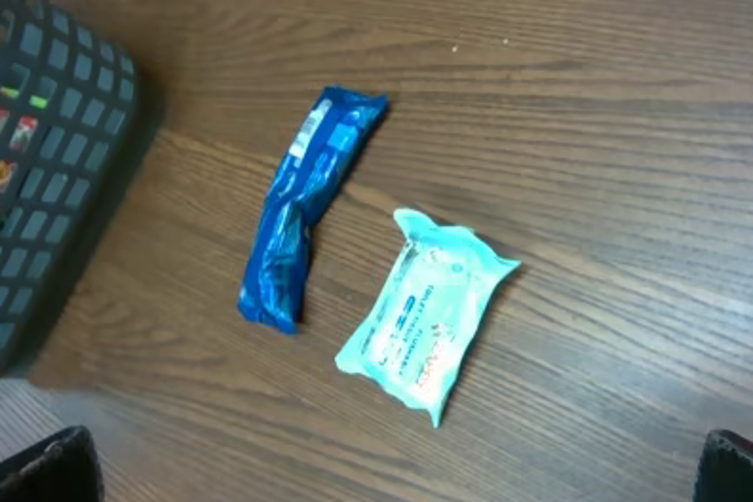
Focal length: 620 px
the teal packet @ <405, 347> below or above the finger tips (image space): above
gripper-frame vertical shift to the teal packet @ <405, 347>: 158 mm down
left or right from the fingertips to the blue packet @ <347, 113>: left
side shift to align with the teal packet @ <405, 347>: 6 mm right
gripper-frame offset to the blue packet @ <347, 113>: 37 mm left, 33 mm down, 374 mm forward
